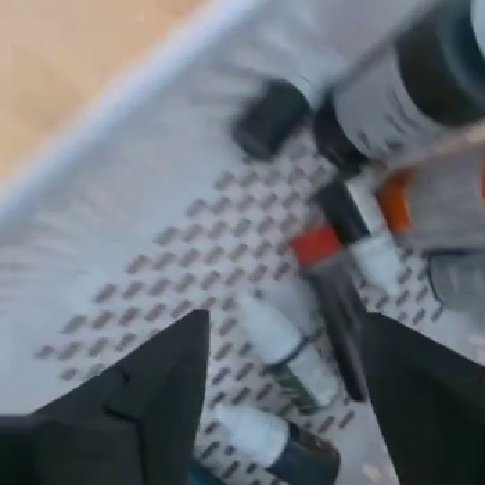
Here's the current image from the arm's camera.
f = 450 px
How far ahead along the tool axis is the small bottles seen at (283, 362) from the TCP?
A: 4 cm
B: 6 cm
Answer: A
wrist camera vertical offset from the tool axis to the small bottles seen at (283, 362)
A: 4 cm up
B: 4 cm down
Answer: B
